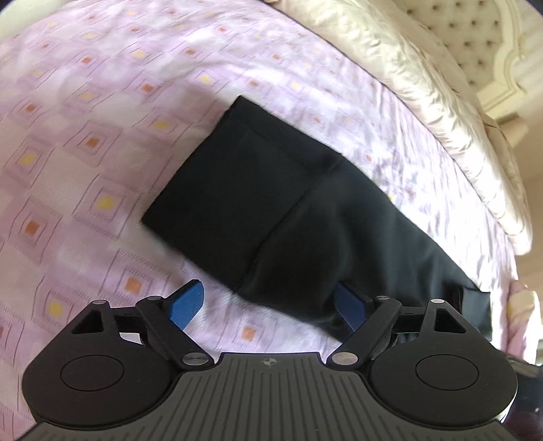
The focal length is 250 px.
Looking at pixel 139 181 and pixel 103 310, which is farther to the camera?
pixel 139 181

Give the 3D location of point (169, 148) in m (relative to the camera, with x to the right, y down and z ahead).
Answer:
(-0.080, -0.064, 0.184)

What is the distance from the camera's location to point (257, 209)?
0.200 metres

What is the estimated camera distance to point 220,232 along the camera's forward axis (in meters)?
0.181

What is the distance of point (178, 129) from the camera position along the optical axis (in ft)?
0.634

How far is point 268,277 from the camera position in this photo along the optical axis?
0.186 meters

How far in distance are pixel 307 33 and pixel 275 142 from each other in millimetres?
357

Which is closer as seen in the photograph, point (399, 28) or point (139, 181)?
point (139, 181)

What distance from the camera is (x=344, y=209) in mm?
238

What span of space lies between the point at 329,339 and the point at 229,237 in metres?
0.123

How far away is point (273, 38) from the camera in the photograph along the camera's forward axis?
12.69 inches

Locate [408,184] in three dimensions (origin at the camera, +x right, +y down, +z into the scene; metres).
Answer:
(0.214, -0.067, 0.347)

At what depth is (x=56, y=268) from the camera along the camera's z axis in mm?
119

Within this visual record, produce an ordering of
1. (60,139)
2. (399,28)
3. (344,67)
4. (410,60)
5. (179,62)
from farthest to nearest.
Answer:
(399,28) → (410,60) → (344,67) → (179,62) → (60,139)

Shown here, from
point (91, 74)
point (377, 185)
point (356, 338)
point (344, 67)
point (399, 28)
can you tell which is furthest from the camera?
point (399, 28)

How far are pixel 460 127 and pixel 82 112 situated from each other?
0.749m

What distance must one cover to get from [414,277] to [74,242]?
0.350m

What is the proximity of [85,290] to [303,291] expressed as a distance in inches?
6.33

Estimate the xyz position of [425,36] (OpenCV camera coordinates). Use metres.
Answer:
(0.791, -0.976, 0.825)

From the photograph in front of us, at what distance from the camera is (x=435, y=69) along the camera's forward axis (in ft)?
2.568

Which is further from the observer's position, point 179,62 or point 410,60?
point 410,60

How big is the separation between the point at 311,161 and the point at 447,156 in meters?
0.550

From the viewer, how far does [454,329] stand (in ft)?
0.222
